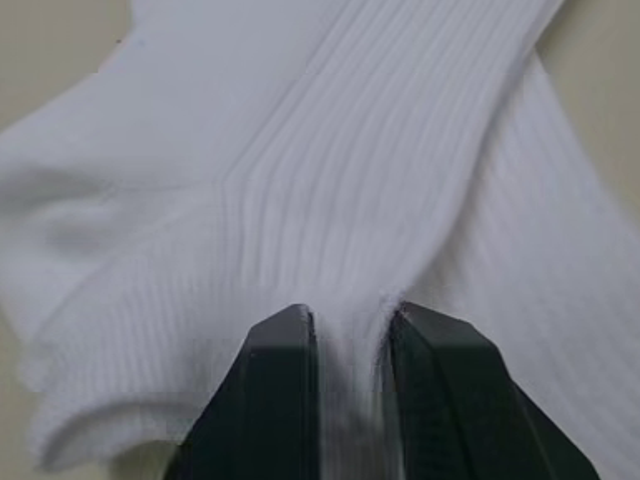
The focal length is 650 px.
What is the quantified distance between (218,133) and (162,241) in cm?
2.5

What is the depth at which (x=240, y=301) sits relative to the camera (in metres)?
0.104

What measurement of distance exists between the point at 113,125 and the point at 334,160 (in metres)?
0.047

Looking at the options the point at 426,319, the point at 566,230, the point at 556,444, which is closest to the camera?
the point at 556,444

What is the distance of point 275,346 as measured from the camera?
3.00 inches

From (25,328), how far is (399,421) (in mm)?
67

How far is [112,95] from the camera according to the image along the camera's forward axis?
0.443 ft

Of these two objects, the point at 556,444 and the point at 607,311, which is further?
the point at 607,311

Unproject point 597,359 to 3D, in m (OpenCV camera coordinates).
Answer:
(0.042, 0.018, 0.097)

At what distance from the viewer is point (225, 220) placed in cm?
11.3

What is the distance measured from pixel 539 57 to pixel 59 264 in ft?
0.328

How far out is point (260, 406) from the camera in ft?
0.221

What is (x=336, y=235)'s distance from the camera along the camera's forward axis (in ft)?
0.361

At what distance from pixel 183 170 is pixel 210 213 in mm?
13

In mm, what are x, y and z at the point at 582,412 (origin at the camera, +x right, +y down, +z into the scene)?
(38, 25, 94)

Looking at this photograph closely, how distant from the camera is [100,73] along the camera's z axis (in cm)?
13.9

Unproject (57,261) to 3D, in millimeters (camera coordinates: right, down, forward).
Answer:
(-49, 4, 118)

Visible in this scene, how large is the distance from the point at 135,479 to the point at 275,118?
0.225 feet

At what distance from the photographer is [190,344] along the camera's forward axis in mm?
99

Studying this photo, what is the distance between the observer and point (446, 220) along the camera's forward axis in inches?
4.31

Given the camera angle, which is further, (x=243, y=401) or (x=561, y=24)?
(x=561, y=24)

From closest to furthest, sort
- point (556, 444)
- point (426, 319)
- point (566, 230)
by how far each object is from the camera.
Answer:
1. point (556, 444)
2. point (426, 319)
3. point (566, 230)

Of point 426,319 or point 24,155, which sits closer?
point 426,319
